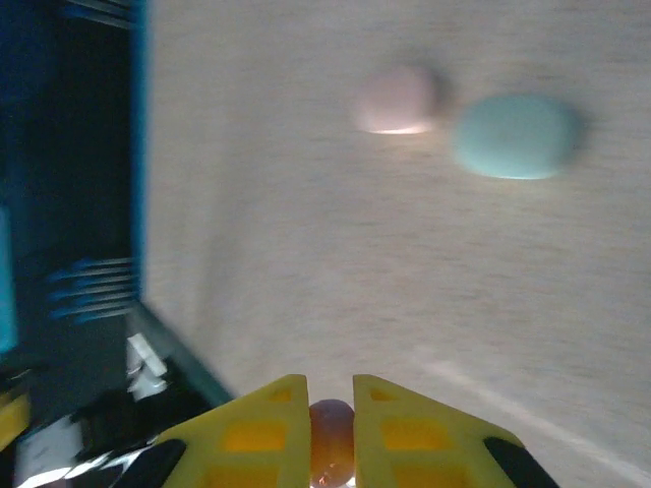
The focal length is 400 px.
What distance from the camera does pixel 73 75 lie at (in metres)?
0.66

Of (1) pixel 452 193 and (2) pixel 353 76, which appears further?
(2) pixel 353 76

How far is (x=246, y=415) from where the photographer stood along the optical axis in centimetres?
7.1

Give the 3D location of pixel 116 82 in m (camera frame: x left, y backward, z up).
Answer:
(0.375, -0.703, 0.295)

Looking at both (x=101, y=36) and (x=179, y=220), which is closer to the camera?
(x=179, y=220)

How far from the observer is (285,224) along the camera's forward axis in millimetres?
391

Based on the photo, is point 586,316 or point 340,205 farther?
point 340,205

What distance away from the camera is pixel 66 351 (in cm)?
76.0

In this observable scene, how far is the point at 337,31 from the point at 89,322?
0.73 meters

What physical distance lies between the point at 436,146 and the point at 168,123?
1.579 ft

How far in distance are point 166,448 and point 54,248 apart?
2.613ft

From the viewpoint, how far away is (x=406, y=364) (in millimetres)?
290

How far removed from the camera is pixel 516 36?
217 millimetres

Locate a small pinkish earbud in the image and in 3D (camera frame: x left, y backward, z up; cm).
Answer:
[331, 447], at (-0.1, -8.4, -4.2)

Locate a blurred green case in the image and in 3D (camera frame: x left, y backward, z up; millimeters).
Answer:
(517, 135), at (-94, -196, 56)

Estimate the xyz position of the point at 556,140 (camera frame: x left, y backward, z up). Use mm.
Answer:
(-107, -183, 50)

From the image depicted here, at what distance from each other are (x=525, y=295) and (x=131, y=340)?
0.81 meters

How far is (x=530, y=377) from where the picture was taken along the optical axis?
0.22m

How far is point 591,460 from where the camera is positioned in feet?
0.67
